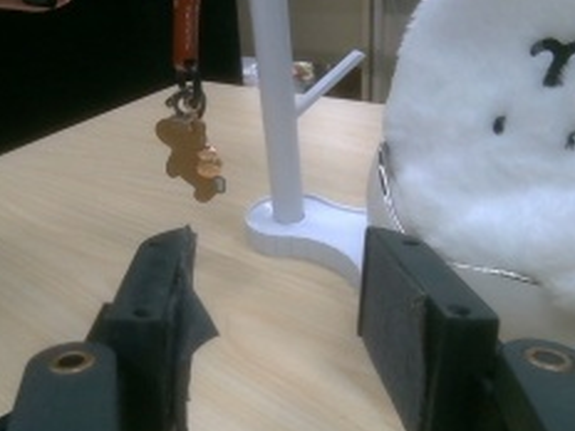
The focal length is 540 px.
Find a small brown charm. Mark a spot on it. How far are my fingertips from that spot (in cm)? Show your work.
Where the fingertips would meet: pixel (272, 267), depth ≈ 11.2 cm
Small brown charm: pixel (197, 164), depth ≈ 31.6 cm
Ahead = object depth - fingertip depth = 31.6 - 11.2 = 20.4 cm
Right of the fingertips ≈ -2.8 cm
Down from the fingertips ≈ -4.8 cm
Distance = √(ahead² + right² + down²) = √(20.4² + (-2.8)² + (-4.8)²) = 21.1 cm
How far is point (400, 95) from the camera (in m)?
0.231
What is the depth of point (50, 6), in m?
0.272
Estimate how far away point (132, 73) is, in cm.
120.9
